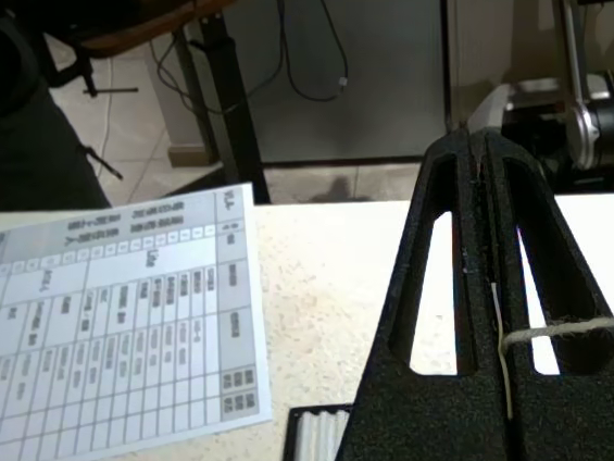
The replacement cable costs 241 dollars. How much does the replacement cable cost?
The replacement cable costs 241 dollars.
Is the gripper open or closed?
Closed
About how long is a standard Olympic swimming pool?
An Olympic swimming pool is 50 metres long.
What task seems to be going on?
Unclear; the gripper is just held over a tabletop
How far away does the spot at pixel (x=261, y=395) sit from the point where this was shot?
16.2 inches.
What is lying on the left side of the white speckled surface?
A sheet of paper with a printed table
